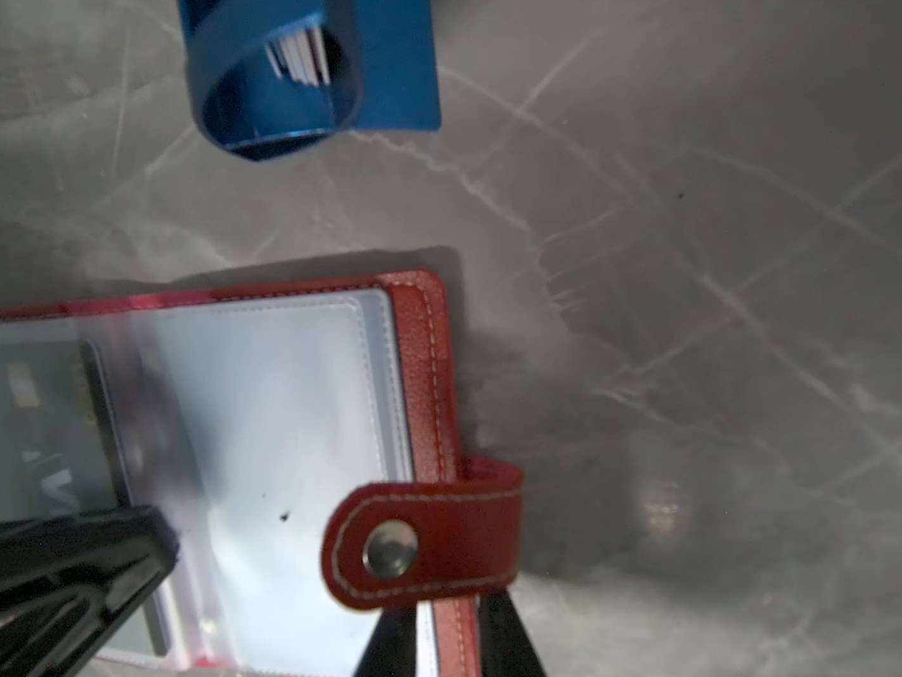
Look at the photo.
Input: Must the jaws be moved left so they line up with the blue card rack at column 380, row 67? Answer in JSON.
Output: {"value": true}
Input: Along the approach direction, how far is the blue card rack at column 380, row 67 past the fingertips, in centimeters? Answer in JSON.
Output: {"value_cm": 3.2}
